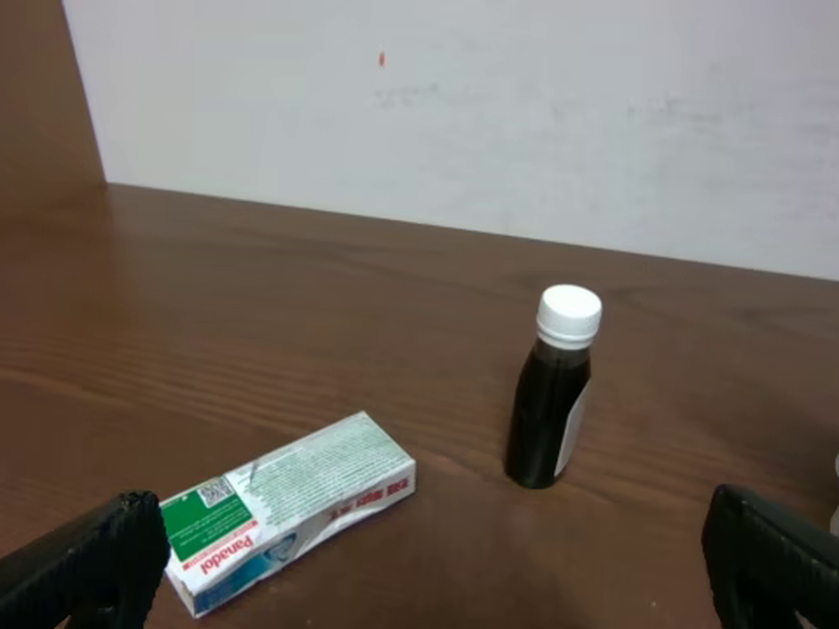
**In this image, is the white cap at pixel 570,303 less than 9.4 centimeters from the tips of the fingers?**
No

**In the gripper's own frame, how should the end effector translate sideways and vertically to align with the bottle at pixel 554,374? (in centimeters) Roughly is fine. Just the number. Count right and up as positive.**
7, -8

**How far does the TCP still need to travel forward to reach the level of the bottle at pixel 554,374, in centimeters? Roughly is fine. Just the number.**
17

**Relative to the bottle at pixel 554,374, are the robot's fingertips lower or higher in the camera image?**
Lower

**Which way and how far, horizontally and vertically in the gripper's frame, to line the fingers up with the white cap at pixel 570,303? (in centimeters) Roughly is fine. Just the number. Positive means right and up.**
7, -4

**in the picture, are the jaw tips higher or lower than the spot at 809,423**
Lower

